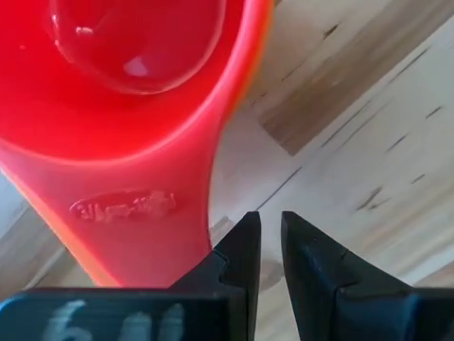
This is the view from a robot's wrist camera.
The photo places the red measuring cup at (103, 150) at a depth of 3 inches.
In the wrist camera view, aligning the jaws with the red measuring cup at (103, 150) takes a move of 2 inches to the left and 1 inch up.
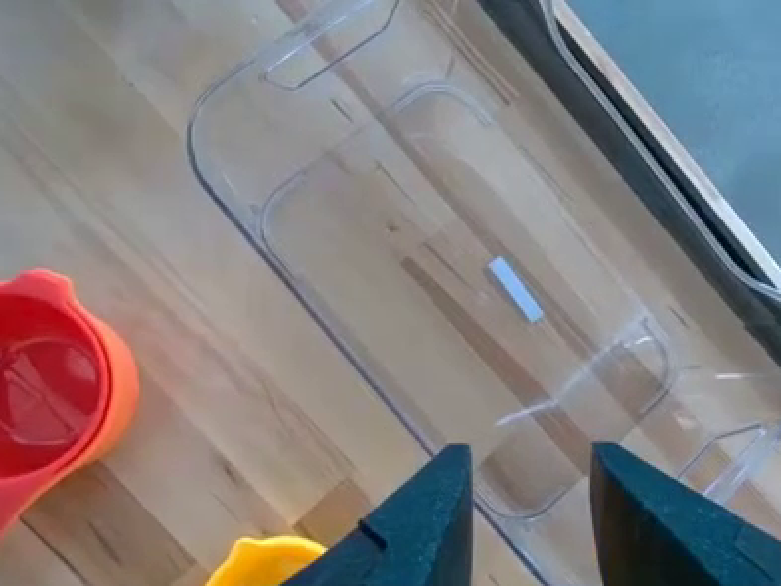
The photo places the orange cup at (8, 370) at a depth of 12 inches.
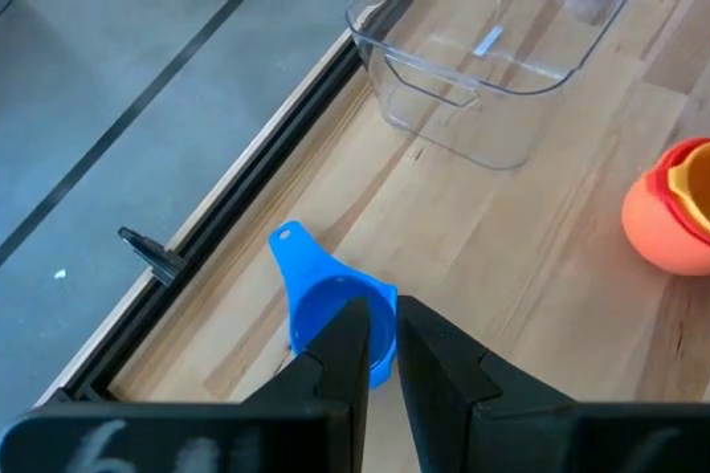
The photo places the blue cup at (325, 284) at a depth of 12 inches.
